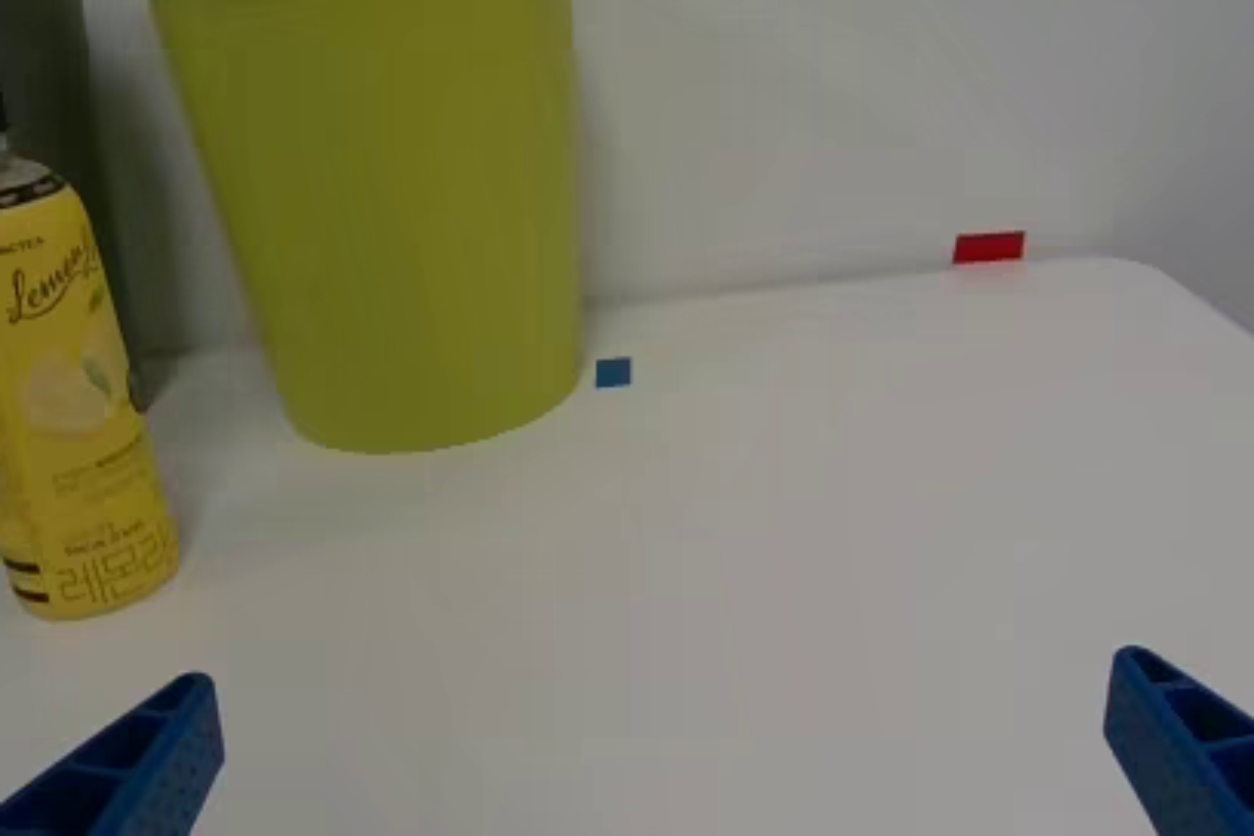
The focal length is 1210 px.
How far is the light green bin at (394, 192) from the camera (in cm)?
56.5
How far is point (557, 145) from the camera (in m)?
0.58
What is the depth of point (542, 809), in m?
0.35
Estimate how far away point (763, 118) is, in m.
0.71
